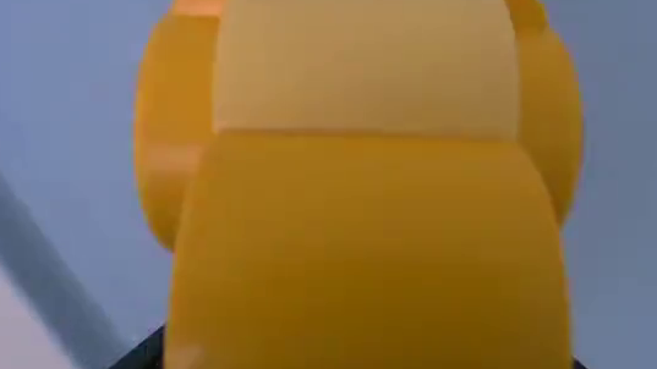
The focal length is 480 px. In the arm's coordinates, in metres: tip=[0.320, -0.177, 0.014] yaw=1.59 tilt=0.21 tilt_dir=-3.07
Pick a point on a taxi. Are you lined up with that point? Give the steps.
Taxi: at (368, 295)
Spot straight below the gripper: (351, 246)
Gap right in the image ≈ 0.004 m
Gap up in the image ≈ 0.028 m (measured in the arm's xy plane; from this camera angle, the point appears below the landing spot)
Image right, in the arm's axes = (cos(yaw), sin(yaw)) = (cos(1.59), sin(1.59)) = (-0.019, 1.000)
Image up, in the arm's axes = (-sin(yaw), cos(yaw)) = (-1.000, -0.019)
Move = gap right × image right + gap up × image up = 0.004 × (-0.019, 1.000) + 0.028 × (-1.000, -0.019) = (-0.028, 0.003) m
Target = tip + move = (0.320, -0.177) + (-0.028, 0.003) = (0.292, -0.174) m
Distance to move = √((-0.028)² + 0.003²) = 0.028 m
Lined up (within 0.02 m)? 0.028 ≥ 0.02, so no
